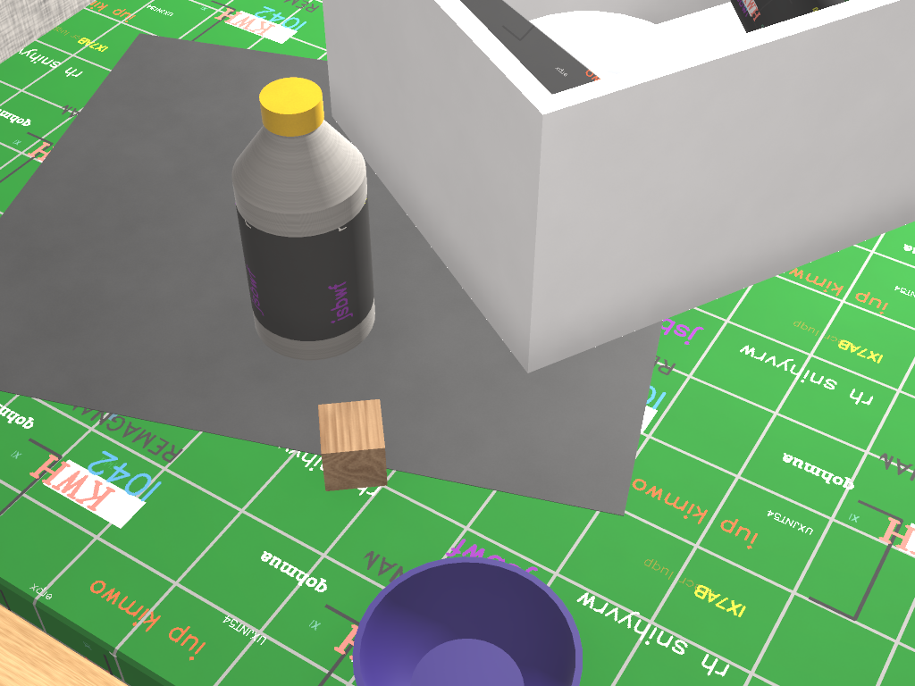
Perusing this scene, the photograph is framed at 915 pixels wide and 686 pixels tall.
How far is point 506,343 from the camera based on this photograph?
71.5 cm

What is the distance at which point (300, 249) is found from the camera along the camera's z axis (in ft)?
2.13

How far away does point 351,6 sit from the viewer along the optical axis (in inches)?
29.72

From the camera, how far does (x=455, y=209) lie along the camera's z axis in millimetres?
716

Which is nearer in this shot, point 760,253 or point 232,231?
point 760,253

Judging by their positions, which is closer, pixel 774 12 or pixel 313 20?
pixel 774 12

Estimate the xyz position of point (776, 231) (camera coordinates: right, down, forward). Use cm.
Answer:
(17.7, -6.2, 72.5)

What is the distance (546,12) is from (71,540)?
1.548 ft

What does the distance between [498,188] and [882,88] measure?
213mm

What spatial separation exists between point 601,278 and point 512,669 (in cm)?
21.2

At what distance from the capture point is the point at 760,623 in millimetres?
595

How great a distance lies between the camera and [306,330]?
691mm

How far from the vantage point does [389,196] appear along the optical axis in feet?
2.64

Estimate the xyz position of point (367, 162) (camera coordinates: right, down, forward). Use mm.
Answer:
(-57, -115, 826)

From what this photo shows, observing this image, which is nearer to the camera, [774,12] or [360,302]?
[360,302]

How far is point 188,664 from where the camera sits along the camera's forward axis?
58.0cm

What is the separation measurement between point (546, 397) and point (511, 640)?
0.502ft
